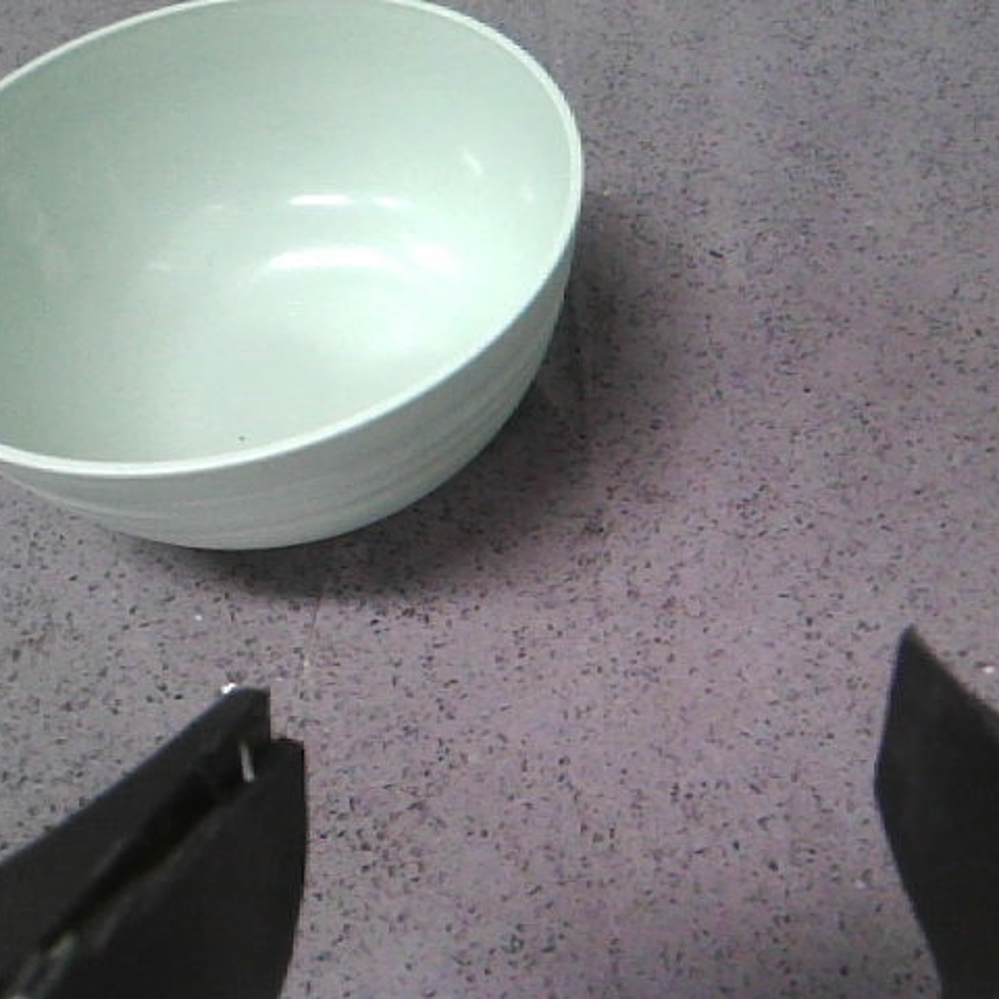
Input: Please say distance from gripper finger tip until the bowl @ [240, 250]. Roughly is fine. Say it as you would aloud.
Output: thirty-one centimetres
